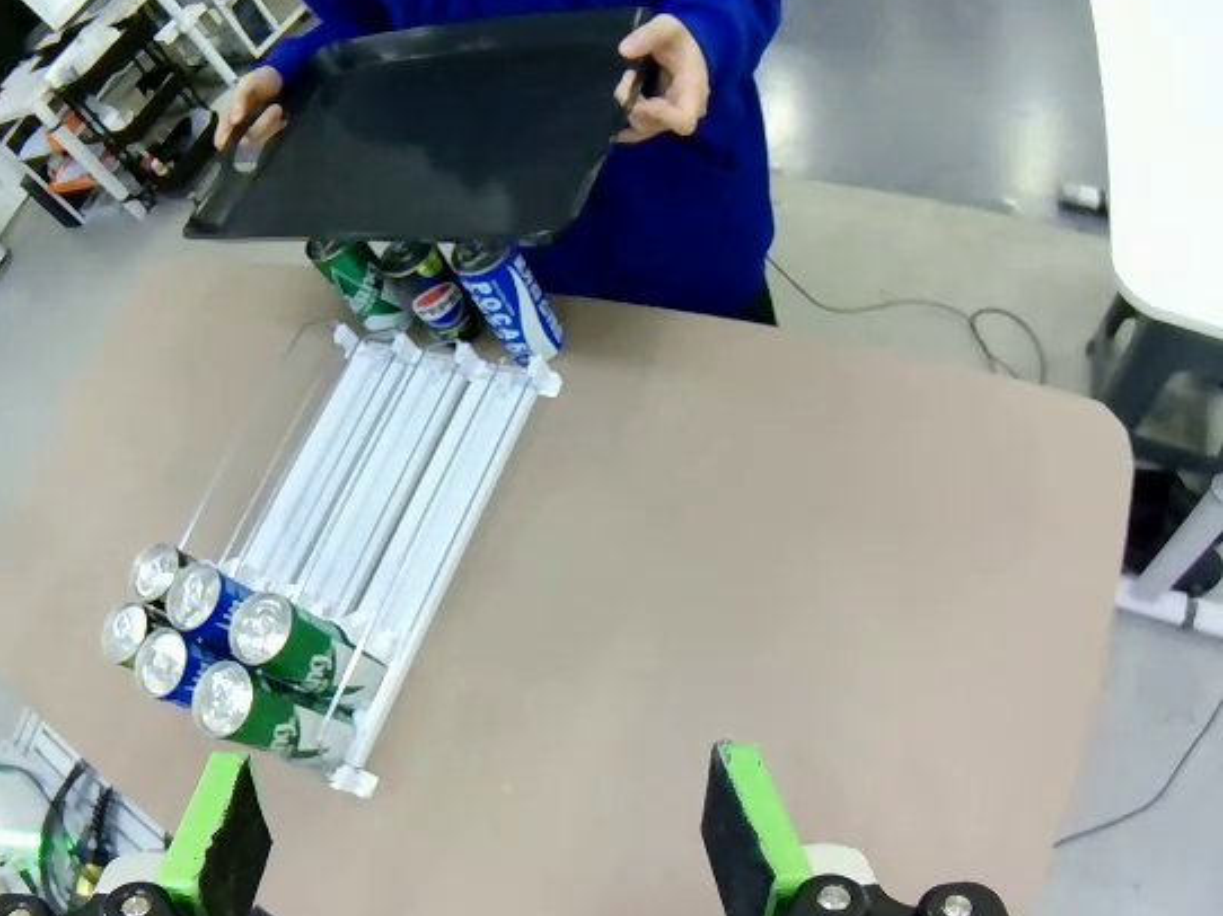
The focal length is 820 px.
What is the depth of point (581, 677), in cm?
58.2
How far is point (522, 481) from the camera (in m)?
0.672
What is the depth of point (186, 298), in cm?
99.5
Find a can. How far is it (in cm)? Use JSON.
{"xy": [493, 271], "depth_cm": 62.1}
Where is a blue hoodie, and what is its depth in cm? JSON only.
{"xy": [673, 229], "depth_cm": 80.3}
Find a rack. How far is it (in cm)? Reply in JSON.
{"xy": [357, 520], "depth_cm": 71.2}
